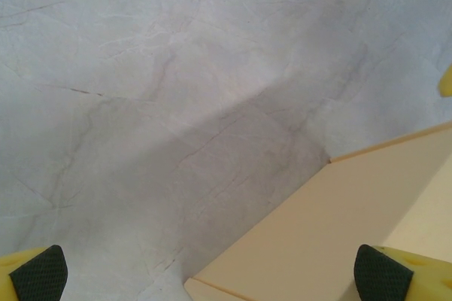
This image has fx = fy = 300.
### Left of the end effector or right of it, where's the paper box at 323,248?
right

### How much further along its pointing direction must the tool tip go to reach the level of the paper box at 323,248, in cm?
2.3 centimeters

